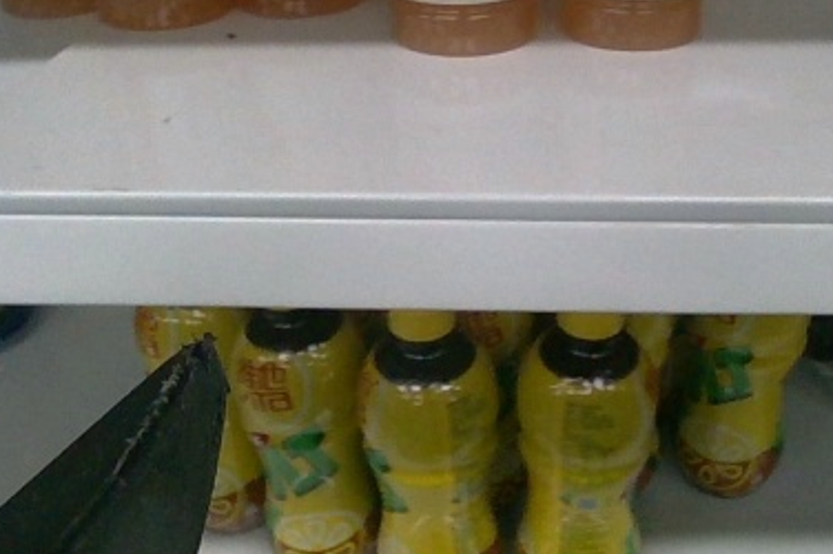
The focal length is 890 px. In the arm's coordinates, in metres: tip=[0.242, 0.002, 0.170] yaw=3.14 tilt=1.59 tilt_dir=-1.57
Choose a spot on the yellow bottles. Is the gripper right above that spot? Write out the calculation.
Yellow bottles: at (433, 479)
Where the gripper would land: below the image
Offset right in the image ≈ -0.045 m
Offset up in the image ≈ 0.214 m
Image right, in the arm's axes = (cos(yaw), sin(yaw)) = (cos(3.14), sin(3.14)) = (-1.000, 0.002)
Image up, in the arm's axes = (-sin(yaw), cos(yaw)) = (-0.002, -1.000)
Move = offset right × image right + offset up × image up = -0.045 × (-1.000, 0.002) + 0.214 × (-0.002, -1.000) = (0.045, -0.214) m
New position = tip + move = (0.242, 0.002) + (0.045, -0.214) = (0.287, -0.212) m
Length of the move = √(0.045² + (-0.214)²) = 0.219 m
Lined up (within 0.02 m)? 0.219 ≥ 0.02, so no
